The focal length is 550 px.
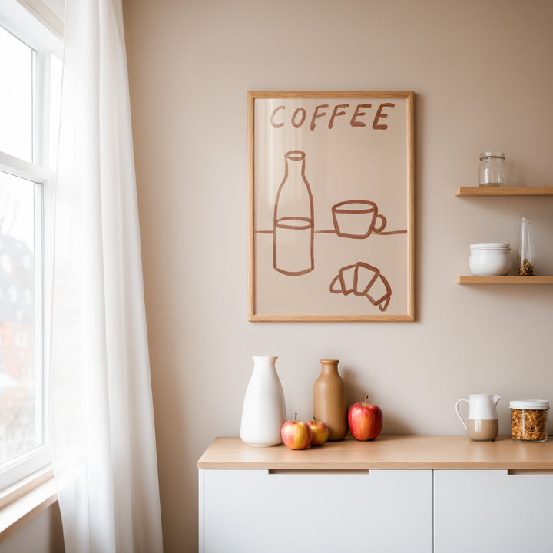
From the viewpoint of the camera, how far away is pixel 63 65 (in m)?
1.56

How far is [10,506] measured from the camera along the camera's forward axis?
4.87 ft

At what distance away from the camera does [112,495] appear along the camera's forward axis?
1.62m

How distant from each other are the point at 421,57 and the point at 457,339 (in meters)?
1.09

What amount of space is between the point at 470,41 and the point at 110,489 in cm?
203

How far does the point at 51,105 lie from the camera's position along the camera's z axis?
73.2 inches

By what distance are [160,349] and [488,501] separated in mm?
1255

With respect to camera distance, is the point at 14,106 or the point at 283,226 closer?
the point at 14,106

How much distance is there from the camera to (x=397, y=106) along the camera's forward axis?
6.84 ft

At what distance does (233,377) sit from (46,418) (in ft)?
2.22

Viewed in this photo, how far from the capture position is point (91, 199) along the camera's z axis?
162 cm

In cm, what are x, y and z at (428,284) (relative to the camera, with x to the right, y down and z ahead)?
(58, 3, 210)

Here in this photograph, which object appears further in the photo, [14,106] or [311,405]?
[311,405]

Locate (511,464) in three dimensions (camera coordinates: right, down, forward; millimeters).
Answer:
(724, 579, 1686)

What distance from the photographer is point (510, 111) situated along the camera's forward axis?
2100 mm

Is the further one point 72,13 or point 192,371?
point 192,371

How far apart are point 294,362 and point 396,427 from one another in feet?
1.51

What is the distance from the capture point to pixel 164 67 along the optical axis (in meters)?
2.13

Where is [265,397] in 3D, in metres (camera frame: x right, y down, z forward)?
(-0.04, 0.42, 1.90)

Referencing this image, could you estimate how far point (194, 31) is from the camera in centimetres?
212

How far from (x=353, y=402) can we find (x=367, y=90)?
120 cm
